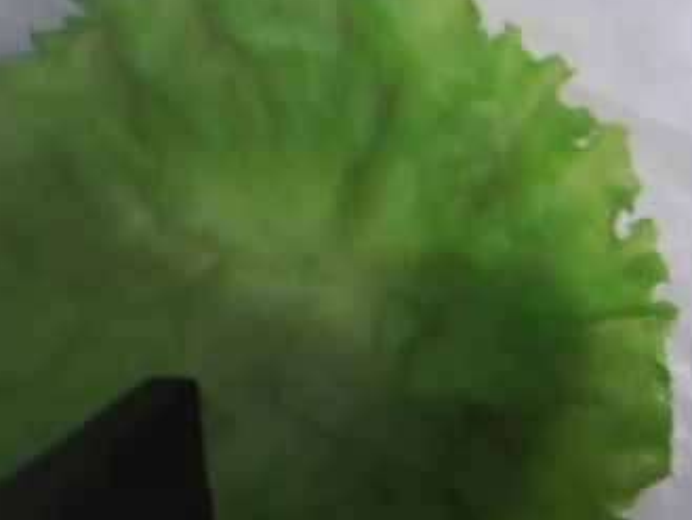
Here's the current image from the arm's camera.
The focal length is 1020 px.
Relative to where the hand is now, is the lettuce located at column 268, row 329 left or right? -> left
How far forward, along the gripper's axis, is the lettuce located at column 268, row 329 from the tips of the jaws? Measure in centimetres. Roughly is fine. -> 3 centimetres
